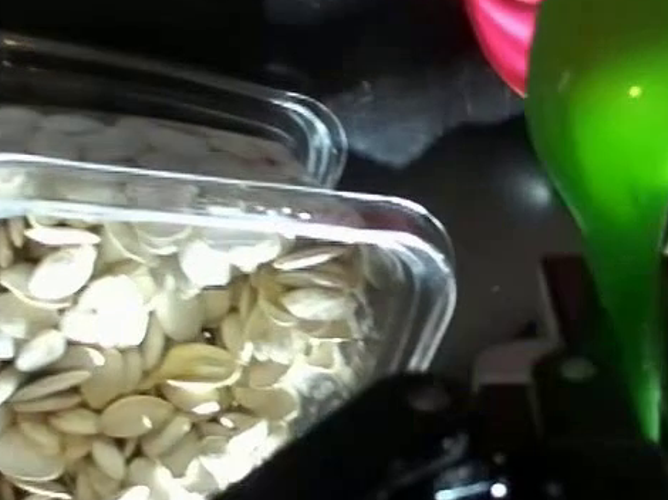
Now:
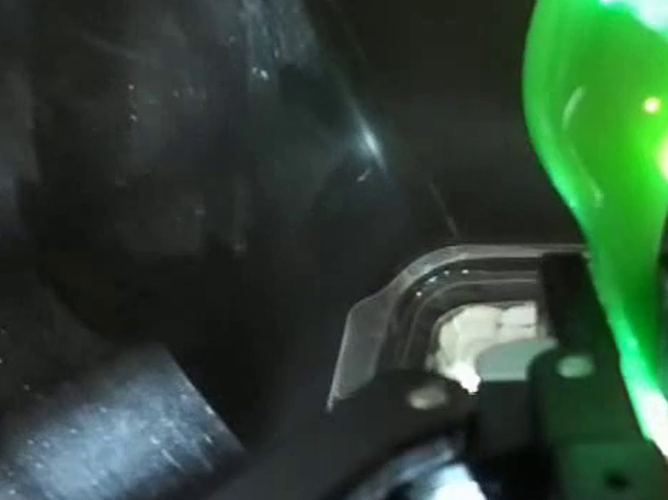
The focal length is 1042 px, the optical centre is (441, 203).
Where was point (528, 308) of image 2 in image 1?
[74, 117]
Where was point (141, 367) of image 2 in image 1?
out of view
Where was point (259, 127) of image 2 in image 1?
out of view
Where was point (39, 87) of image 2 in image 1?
out of view
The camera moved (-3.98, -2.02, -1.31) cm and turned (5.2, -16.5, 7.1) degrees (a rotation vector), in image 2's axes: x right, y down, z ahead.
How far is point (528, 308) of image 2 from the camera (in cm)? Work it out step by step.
Match in image 1: (74, 117)
Lens distortion: small
Corrected for the turn = (74, 117) rotated by (-5.2, 16.5, -7.1) degrees = (386, 240)
Disparity in x = 386 - 528 = -142 px
Pixels from centre = 386 - 441 = -55 px
Depth = (focal length × move right - pixels from centre × move ahead) / disparity = (1042 × (-3.98) - (-55) × (-1.31)) / (-142) = (-4147.16 - 72.05) / (-142) = -4219.21 / (-142) = 29.7 cm
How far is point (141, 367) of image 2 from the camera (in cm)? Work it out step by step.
Match in image 1: out of view, so can't triangulate
Estimated depth ≈ 28.4 cm
